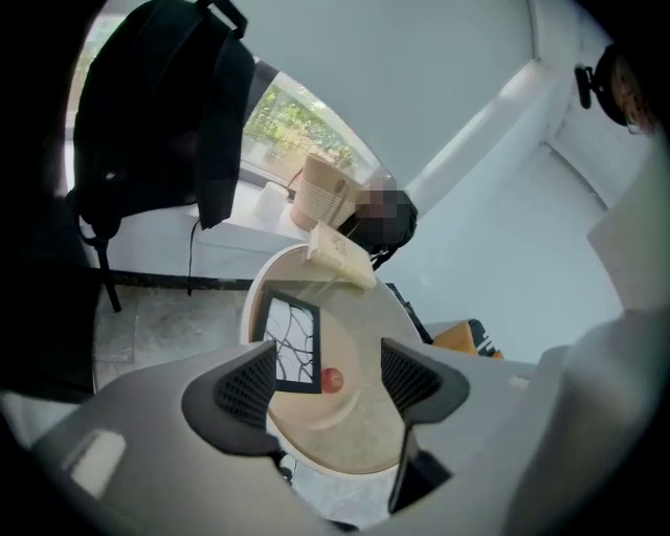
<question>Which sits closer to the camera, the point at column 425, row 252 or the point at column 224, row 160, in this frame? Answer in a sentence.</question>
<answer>The point at column 224, row 160 is closer to the camera.</answer>
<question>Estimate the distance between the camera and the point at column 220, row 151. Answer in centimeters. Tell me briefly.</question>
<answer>Approximately 18.5 cm.</answer>
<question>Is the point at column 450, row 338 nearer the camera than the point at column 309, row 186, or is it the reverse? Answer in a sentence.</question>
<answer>The point at column 309, row 186 is the nearer one.</answer>
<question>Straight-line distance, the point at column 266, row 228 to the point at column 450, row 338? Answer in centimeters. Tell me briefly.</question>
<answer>Roughly 151.4 cm in a straight line.</answer>
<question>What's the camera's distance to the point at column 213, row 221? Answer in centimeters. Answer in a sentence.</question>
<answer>It's about 27.5 cm away.</answer>
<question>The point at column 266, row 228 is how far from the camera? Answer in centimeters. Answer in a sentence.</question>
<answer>Its depth is about 43.6 cm.</answer>
